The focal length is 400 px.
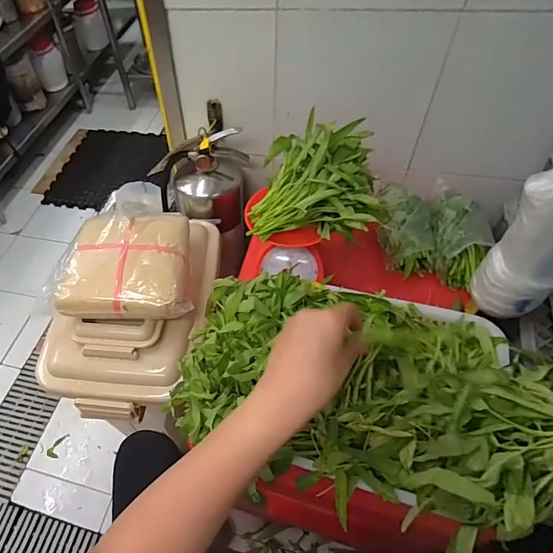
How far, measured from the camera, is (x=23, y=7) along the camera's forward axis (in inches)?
77.51

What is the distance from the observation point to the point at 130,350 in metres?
0.696

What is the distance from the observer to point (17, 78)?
1.972 metres

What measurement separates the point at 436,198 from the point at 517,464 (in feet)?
1.998

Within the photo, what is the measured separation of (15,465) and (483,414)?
132.8cm

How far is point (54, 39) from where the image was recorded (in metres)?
2.141

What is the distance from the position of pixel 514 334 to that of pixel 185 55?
0.841m

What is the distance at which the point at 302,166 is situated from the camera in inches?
28.50

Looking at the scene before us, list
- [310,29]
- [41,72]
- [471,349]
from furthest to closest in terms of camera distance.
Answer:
[41,72], [310,29], [471,349]

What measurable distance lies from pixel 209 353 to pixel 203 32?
68.6 cm

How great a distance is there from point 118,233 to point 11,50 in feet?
6.044

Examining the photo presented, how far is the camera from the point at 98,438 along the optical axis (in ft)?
3.835

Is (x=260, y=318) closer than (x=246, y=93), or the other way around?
(x=260, y=318)

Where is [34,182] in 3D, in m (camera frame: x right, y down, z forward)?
(-1.358, -0.514, 2.085)

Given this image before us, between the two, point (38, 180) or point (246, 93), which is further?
point (38, 180)

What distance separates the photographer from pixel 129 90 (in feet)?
8.102

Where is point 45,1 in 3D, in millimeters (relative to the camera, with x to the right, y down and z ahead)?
(-1201, -1392, 2020)

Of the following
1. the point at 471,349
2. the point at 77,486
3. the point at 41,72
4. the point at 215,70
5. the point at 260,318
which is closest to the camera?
the point at 260,318

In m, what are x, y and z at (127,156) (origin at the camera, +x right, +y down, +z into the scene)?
(-0.866, -0.667, 2.230)

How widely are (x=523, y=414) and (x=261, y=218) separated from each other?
466 millimetres

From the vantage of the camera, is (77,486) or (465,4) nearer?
(465,4)

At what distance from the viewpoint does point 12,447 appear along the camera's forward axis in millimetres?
1147

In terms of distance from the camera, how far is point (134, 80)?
244.4cm
